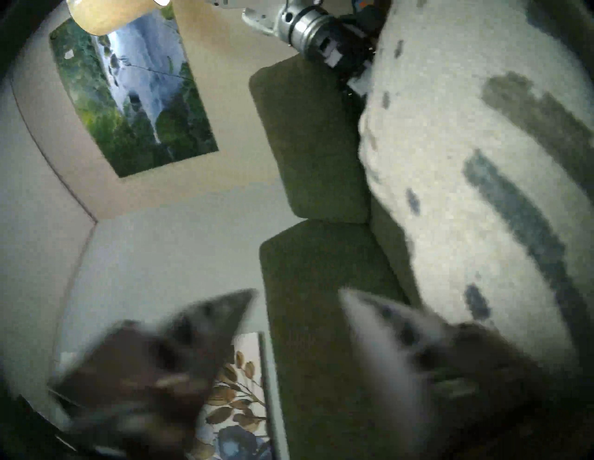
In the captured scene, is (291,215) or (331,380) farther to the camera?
(291,215)

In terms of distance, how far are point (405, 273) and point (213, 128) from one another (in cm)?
146.2

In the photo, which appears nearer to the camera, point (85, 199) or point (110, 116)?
point (110, 116)

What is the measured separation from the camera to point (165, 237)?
5.050 ft

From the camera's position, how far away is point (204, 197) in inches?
70.67

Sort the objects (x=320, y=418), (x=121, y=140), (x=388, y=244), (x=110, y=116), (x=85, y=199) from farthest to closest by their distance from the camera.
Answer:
1. (x=85, y=199)
2. (x=121, y=140)
3. (x=110, y=116)
4. (x=388, y=244)
5. (x=320, y=418)

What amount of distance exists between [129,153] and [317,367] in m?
1.754

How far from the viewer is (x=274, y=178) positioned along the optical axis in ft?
6.050

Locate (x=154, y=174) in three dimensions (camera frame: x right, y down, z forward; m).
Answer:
(-1.073, -0.425, 1.600)

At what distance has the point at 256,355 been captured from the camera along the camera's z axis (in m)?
0.961

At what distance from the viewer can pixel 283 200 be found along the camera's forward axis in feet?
5.458

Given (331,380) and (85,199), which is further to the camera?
(85,199)

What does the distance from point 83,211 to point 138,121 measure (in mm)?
1018

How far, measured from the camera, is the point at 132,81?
3.666 ft

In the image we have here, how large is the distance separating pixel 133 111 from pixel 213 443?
5.967 ft

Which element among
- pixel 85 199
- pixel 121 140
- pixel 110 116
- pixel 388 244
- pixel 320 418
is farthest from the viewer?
pixel 85 199

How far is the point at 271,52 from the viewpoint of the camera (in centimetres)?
120.6

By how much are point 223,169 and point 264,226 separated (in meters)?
0.593

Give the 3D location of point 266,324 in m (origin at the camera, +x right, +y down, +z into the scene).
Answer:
(-0.141, 0.455, 1.068)

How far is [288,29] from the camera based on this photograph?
28.9cm

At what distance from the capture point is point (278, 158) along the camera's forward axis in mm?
683

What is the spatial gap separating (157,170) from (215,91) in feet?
2.392

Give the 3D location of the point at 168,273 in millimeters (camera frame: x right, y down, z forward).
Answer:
(-785, 260, 1330)
